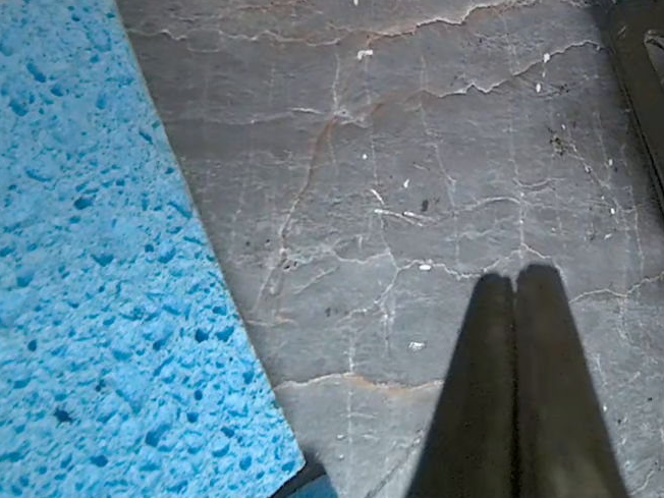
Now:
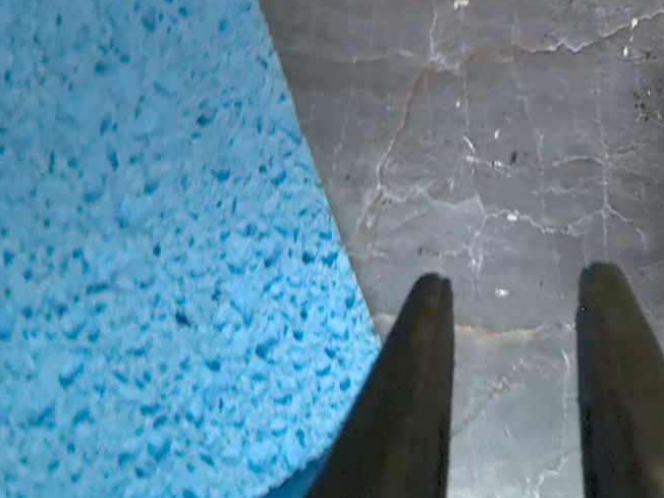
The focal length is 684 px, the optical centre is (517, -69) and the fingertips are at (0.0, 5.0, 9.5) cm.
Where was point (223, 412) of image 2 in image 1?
out of view
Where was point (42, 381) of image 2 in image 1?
out of view
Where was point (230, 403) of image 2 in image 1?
out of view
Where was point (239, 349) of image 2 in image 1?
[128, 440]
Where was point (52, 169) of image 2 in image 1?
out of view
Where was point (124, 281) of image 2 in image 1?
out of view
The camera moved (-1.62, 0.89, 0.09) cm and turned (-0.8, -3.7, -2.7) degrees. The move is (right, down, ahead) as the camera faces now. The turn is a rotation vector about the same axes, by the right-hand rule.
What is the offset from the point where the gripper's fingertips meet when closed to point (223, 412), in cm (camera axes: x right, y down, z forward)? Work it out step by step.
Match in image 1: out of view, so can't triangulate
Depth by eye: about 14.8 cm
Right of the camera: about -6.4 cm
Down from the camera: about 9.8 cm
From the fingertips = (right, down, depth) - fingertips = (-6.4, 9.8, 14.8) - (0.0, 5.0, 9.5) = (-6.4, 4.8, 5.3) cm
Between the fingers? no
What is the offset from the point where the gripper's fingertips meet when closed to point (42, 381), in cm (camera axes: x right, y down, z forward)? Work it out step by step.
Match in image 1: out of view, so can't triangulate
Depth by eye: about 13.5 cm
Right of the camera: about -9.4 cm
Down from the camera: about 8.3 cm
From the fingertips = (right, down, depth) - fingertips = (-9.4, 8.3, 13.5) - (0.0, 5.0, 9.5) = (-9.4, 3.3, 4.0) cm
Between the fingers? no
